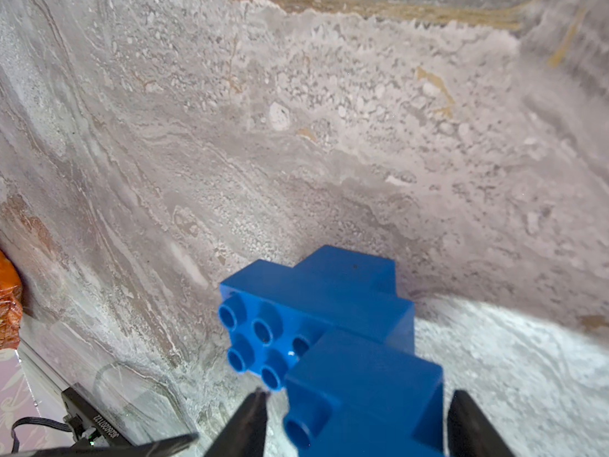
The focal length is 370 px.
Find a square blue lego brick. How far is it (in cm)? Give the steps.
Pixel: (353, 372)
Edges: (287, 389), (442, 391)
Size in pixels = sqrt((442 - 287)**2 + (391 - 389)**2) = 155 px
True size ~ 3.5 cm
Distance = focal length * true size / size in pixels = 370 * 3.5 / 155 = 8.4 cm
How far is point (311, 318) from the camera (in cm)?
10.6
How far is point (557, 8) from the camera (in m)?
0.09
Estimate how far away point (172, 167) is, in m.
0.19
